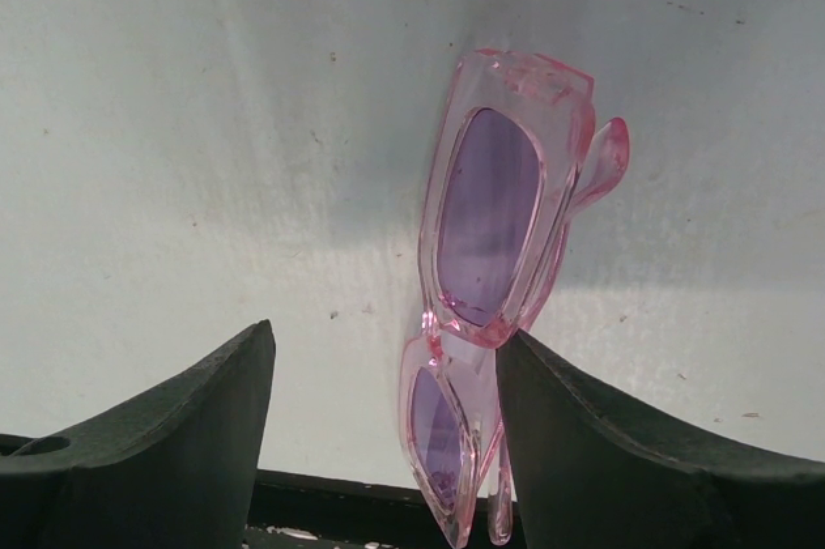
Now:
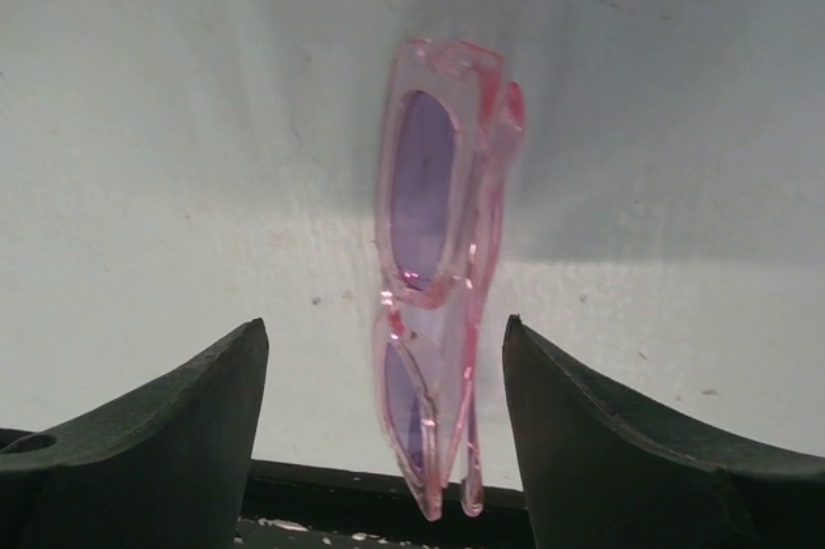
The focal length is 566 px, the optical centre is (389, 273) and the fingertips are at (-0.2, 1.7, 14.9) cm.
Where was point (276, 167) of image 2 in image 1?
[293, 174]
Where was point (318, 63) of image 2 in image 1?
[344, 62]
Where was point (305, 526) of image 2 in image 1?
[315, 534]
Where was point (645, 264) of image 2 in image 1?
[692, 285]
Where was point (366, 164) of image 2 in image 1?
[405, 177]
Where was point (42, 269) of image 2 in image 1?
[36, 275]
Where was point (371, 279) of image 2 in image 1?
[396, 294]
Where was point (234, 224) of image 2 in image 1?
[246, 232]
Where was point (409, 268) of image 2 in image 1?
[455, 293]
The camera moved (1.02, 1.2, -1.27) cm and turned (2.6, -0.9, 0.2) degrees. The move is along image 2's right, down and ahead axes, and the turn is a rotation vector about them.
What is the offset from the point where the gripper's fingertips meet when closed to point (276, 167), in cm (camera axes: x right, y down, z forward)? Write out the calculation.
In image 1: (293, 174)
Lens distortion: small
With the camera's turn undone = (293, 174) rotated by (-2.6, 0.9, -0.2) degrees = (302, 201)
Parallax in y = 201 - 167 = 34 px
Pixels from centre = 201 - 273 = -72 px
Depth = (focal length · move down - pixels from centre · move ahead) / parallax = (566 · 1.2 - (-72) · (-1.27)) / 34 = (679.2 - 91.44) / 34 = 587.76 / 34 = 17.3 cm
Right of the camera = (x - centre x) · depth / focal length = (276 - 389) · 17.3 / 566 = -3.5 cm
Down from the camera = (y - centre y) · depth / focal length = (167 - 273) · 17.3 / 566 = -3.2 cm
From the fingertips = (right, down, depth) - fingertips = (-3.5, -3.2, 17.3) - (-0.2, 1.7, 14.9) = (-3.3, -4.9, 2.4) cm
Is that point where the fingertips would close? no
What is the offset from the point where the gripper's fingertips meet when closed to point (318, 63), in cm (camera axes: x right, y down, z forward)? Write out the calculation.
In image 1: (344, 62)
Lens distortion: small
With the camera's turn undone = (344, 62) rotated by (-2.6, 0.9, -0.2) degrees = (353, 91)
Parallax in x = 353 - 318 = 35 px
Pixels from centre = 353 - 389 = -36 px
Depth = (focal length · move right - pixels from centre · move ahead) / parallax = (566 · 1.02 - (-36) · (-1.27)) / 35 = (577.32 - 45.72) / 35 = 531.6 / 35 = 15.2 cm
Right of the camera = (x - centre x) · depth / focal length = (318 - 389) · 15.2 / 566 = -1.9 cm
Down from the camera = (y - centre y) · depth / focal length = (63 - 273) · 15.2 / 566 = -5.6 cm
From the fingertips = (right, down, depth) - fingertips = (-1.9, -5.6, 15.2) - (-0.2, 1.7, 14.9) = (-1.7, -7.3, 0.3) cm
Is that point where the fingertips would close? no
